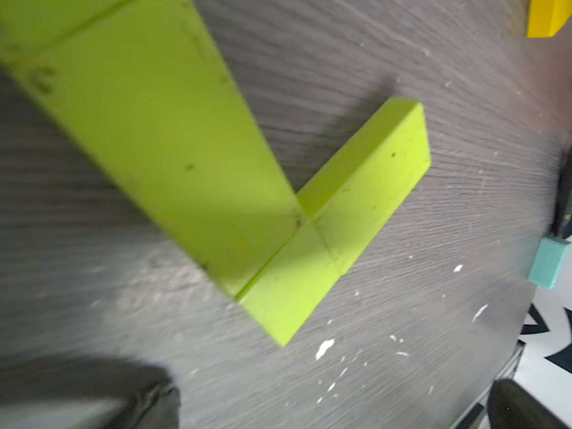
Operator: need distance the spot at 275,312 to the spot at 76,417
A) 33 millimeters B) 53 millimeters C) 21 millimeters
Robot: B
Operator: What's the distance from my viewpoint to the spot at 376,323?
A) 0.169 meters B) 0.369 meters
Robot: A
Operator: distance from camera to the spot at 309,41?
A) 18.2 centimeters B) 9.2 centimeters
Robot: B
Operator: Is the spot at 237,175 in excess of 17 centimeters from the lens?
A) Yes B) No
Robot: B
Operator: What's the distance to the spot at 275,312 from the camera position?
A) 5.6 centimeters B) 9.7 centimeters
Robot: B
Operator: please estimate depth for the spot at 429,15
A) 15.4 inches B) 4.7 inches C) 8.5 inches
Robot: B
